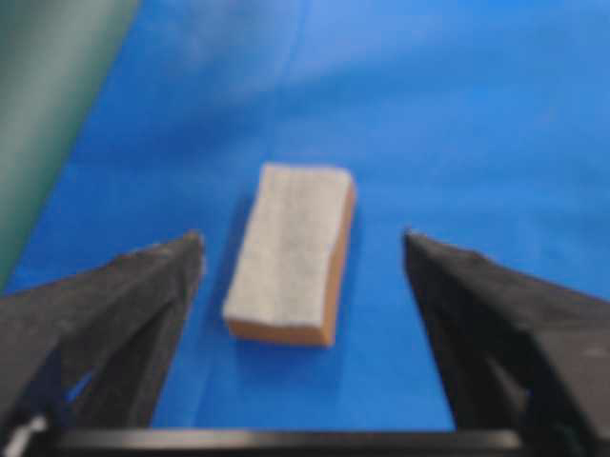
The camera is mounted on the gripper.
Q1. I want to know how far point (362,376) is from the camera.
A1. Approximately 13 in.

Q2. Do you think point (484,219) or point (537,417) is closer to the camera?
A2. Point (537,417).

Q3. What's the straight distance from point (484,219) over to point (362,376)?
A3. Approximately 5 in.

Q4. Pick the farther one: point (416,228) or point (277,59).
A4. Point (277,59).

